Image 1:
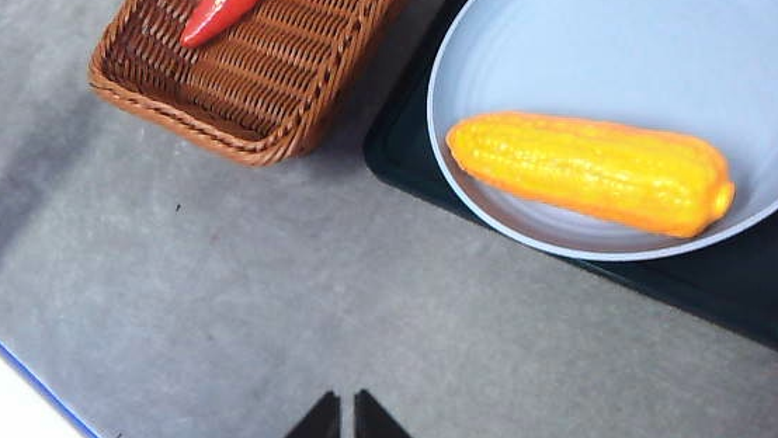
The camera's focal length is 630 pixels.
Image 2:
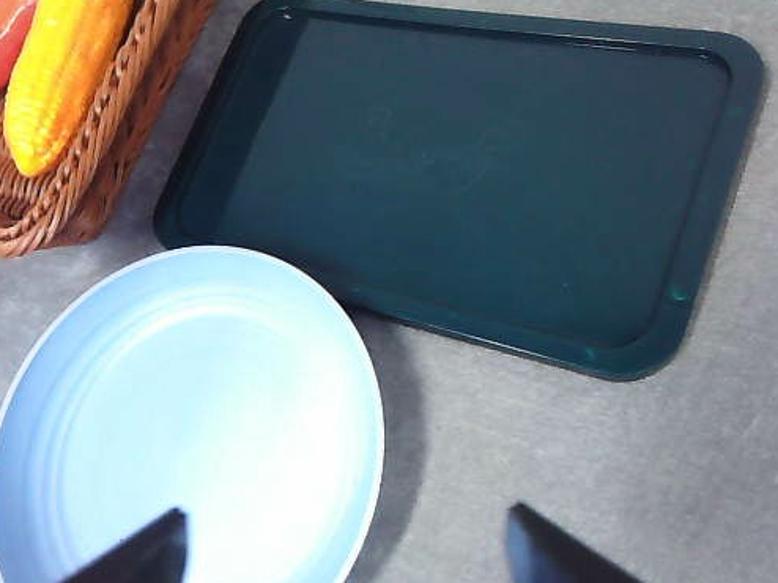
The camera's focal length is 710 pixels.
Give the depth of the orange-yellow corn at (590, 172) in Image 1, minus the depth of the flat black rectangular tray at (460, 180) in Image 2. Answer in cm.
-4.4 cm

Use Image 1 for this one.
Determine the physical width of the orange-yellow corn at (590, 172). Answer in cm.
4.4 cm

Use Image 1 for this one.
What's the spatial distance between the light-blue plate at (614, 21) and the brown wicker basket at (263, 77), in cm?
22.2 cm

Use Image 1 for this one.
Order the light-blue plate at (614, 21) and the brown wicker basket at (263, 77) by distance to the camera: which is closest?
The light-blue plate

